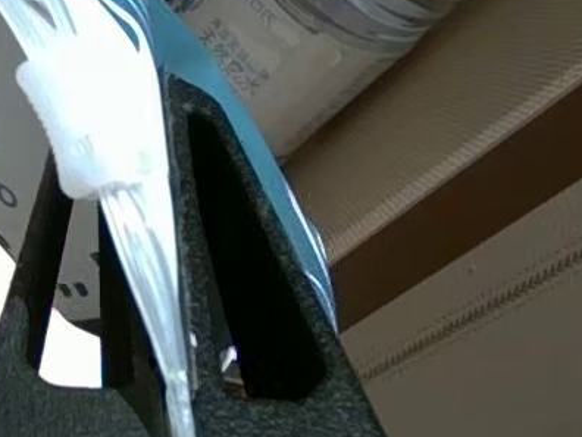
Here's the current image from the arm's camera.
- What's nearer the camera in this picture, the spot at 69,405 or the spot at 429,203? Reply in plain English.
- Depth-wise, of the spot at 69,405 and the spot at 429,203, the nearer is the spot at 69,405.
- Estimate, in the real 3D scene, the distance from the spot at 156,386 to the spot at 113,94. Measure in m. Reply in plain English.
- The real-world distance between the spot at 156,386 and the spot at 113,94 is approximately 0.030 m.
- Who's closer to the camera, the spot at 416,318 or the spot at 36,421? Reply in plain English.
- Of the spot at 416,318 and the spot at 36,421, the shallower in depth is the spot at 36,421.
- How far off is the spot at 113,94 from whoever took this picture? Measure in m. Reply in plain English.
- The spot at 113,94 lies at roughly 0.096 m from the camera.
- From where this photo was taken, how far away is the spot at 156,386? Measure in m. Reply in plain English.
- The spot at 156,386 sits 0.085 m from the camera.
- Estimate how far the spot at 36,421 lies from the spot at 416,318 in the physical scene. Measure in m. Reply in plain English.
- The actual distance between the spot at 416,318 and the spot at 36,421 is close to 0.522 m.
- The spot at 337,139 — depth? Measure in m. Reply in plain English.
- The range from the camera to the spot at 337,139 is 0.328 m.
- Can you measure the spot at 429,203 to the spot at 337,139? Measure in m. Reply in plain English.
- The distance from the spot at 429,203 to the spot at 337,139 is 0.097 m.
